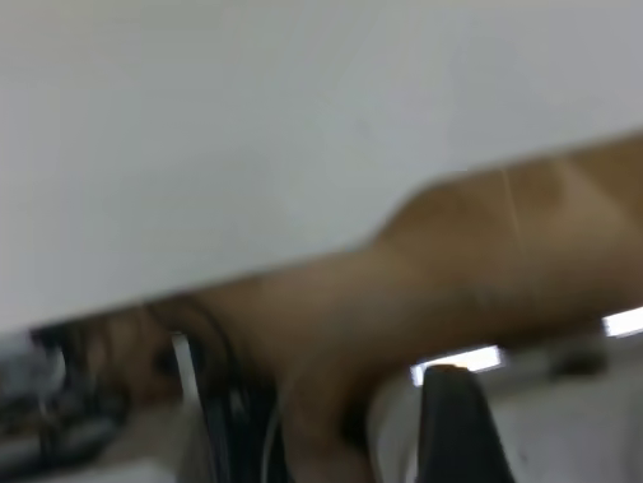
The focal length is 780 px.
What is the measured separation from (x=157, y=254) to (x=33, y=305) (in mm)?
69

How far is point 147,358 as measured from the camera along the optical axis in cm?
45.4

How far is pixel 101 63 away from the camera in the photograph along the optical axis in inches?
16.17

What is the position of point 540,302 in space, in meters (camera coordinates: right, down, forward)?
(0.132, 0.037, 0.474)

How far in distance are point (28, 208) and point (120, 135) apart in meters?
0.061

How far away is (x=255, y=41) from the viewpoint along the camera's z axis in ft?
1.369

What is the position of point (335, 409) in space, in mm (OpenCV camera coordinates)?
(8, 101, 467)

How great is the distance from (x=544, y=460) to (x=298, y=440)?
0.140 meters

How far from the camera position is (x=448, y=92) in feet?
1.401

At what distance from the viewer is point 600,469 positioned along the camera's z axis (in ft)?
1.424

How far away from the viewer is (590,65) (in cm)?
43.4

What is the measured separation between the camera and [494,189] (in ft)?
1.516

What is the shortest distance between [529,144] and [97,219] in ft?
0.776

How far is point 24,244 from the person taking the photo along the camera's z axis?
0.408 m

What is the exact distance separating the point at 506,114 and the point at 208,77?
0.535 ft

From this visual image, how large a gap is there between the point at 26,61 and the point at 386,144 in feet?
0.636

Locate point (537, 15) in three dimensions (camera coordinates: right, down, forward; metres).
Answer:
(0.118, -0.123, 0.431)

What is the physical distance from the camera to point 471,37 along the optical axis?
42.8cm
